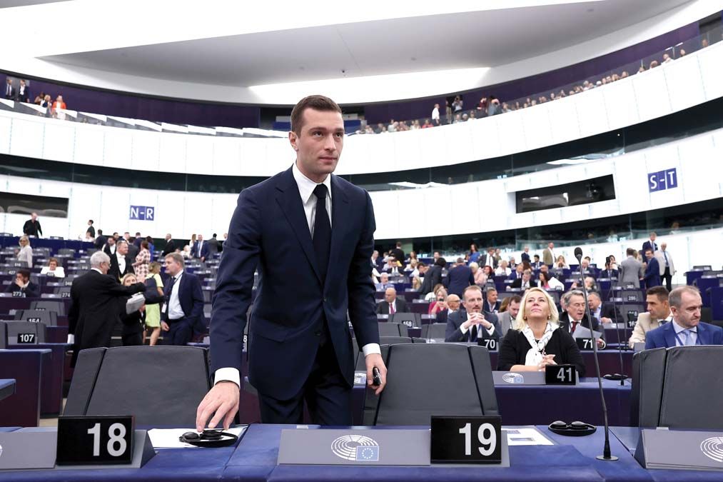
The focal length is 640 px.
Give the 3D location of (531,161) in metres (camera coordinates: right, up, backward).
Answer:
(5.54, 2.58, -21.03)

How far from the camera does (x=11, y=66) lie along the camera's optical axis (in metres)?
23.6

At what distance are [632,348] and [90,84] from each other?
25.2m

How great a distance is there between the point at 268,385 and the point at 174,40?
889 inches

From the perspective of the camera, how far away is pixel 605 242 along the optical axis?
18219 mm

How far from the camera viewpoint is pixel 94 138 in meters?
23.2

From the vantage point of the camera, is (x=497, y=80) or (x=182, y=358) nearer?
(x=182, y=358)

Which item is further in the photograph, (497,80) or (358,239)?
(497,80)

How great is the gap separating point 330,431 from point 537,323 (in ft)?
10.5

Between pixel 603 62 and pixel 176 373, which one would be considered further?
pixel 603 62

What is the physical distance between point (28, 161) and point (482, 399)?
23.6 meters

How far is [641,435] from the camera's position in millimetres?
1331

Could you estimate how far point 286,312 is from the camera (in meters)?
1.97

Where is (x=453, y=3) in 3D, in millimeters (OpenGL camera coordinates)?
(2824, 7290, -19781)

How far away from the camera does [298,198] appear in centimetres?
203

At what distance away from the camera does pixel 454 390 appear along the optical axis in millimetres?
2277

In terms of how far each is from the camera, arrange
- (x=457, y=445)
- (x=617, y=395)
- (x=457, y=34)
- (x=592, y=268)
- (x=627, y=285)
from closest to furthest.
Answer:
(x=457, y=445) < (x=617, y=395) < (x=627, y=285) < (x=592, y=268) < (x=457, y=34)

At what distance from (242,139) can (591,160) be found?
1290 cm

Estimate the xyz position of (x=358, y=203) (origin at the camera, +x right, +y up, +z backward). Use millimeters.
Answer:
(-9, 122, -2127)

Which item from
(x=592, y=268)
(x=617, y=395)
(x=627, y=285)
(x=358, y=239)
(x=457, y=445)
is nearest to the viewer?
(x=457, y=445)

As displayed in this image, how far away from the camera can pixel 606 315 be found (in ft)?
27.3

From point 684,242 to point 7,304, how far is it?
14815 mm

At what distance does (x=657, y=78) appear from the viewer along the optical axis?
56.0ft
